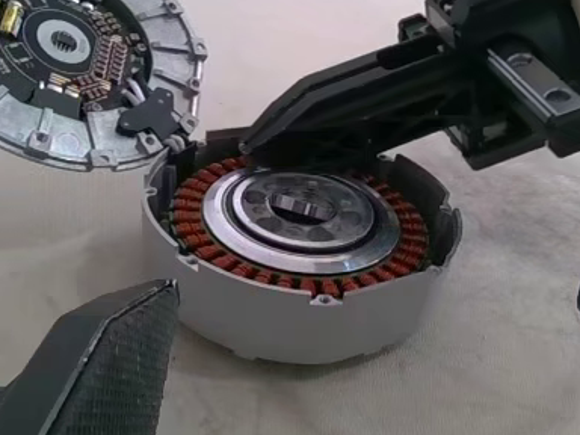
[request] Quick one: the round copper-wound motor housing wider than 210mm?
A: No
B: Yes
[reply] A
[request] Toward the round copper-wound motor housing: must the lid shift left or right in the frame?
A: right
B: left
[reply] A
[request] With respect to the picture, does the lid head down or up to reach the round copper-wound motor housing?
A: down
B: up
[reply] A
